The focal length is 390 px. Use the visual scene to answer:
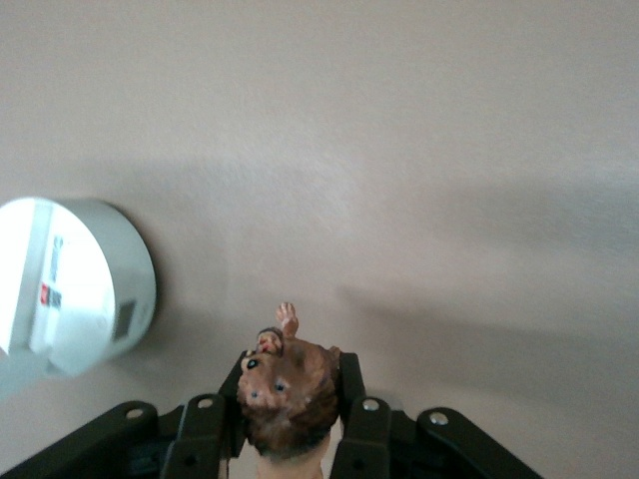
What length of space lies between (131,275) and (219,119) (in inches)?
4.40

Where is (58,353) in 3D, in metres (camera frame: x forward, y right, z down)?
(0.248, -0.171, 0.071)

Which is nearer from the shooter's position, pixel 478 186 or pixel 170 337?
pixel 478 186

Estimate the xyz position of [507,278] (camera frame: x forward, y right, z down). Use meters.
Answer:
(0.202, 0.097, 0.018)

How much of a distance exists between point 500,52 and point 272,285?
177 mm

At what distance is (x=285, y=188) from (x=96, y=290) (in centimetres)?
13.1

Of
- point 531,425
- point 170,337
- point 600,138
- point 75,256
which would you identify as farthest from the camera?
point 170,337

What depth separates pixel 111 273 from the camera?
22.8 centimetres

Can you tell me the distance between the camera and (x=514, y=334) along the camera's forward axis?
0.205m

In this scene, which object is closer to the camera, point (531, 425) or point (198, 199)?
point (531, 425)

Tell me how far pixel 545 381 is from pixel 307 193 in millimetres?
165

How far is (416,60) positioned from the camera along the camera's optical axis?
0.202 m

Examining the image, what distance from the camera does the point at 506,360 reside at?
207mm

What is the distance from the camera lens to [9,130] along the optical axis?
0.280 metres

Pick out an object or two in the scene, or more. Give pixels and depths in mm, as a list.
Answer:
- brown lion statue (291,383): 111 mm

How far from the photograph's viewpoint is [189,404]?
0.392 feet

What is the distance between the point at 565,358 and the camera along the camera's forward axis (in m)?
0.199

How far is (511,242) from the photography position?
20.0cm
